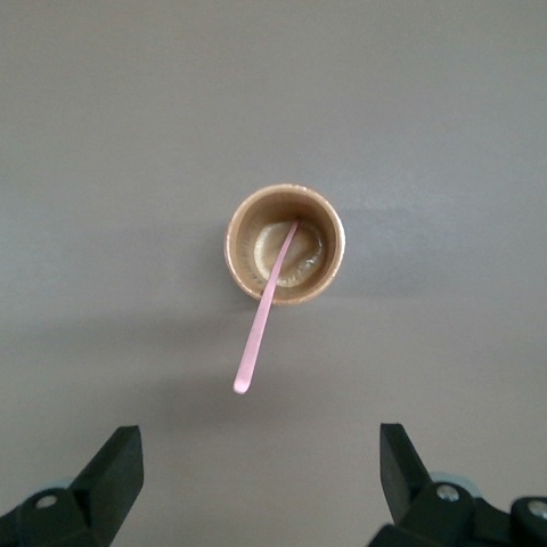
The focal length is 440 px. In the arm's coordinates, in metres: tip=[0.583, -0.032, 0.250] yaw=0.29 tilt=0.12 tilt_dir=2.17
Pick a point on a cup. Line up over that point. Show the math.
Cup: pixel (266, 236)
Going straight down, the gripper lands at: (286, 338)
Gap right in the picture ≈ -0.016 m
Gap up in the picture ≈ 0.096 m
Picture right, in the arm's axes = (cos(yaw), sin(yaw)) = (cos(0.29), sin(0.29)) = (0.958, 0.286)
Picture up, in the arm's axes = (-sin(yaw), cos(yaw)) = (-0.286, 0.958)
Move = gap right × picture right + gap up × picture up = -0.016 × (0.958, 0.286) + 0.096 × (-0.286, 0.958) = (-0.043, 0.087) m
Goal = tip + move = (0.583, -0.032) + (-0.043, 0.087) = (0.540, 0.055) m
Length of the move = √((-0.043)² + 0.087²) = 0.097 m
Lined up before moving (within 0.02 m)? 0.097 ≥ 0.02, so no
